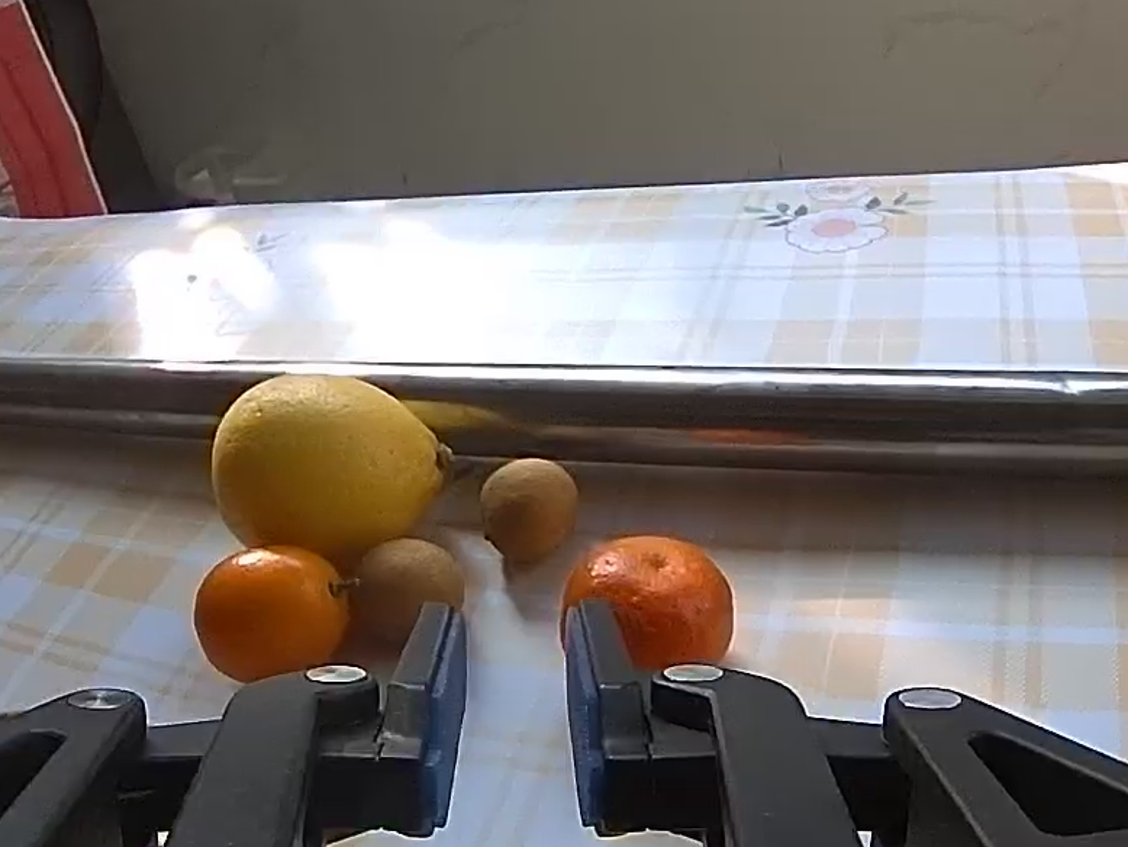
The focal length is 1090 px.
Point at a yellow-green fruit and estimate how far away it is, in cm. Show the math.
Location: (326, 467)
Opposite edges: (213, 440), (435, 493)
Size in the image = sqrt((435 - 213)^2 + (493 - 440)^2) = 228 px
Actual size: about 6.2 cm
Depth = focal length * actual size / size in the image = 1090 * 6.2 / 228 = 29.6 cm
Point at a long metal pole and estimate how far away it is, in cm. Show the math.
Location: (608, 414)
Opposite edges: (689, 463), (690, 367)
Size in the image = sqrt((690 - 689)^2 + (463 - 367)^2) = 96 px
Actual size: about 2.6 cm
Depth = focal length * actual size / size in the image = 1090 * 2.6 / 96 = 29.5 cm
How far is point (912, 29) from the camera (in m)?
1.27
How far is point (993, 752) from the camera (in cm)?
8.2
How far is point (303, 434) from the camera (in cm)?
27.9
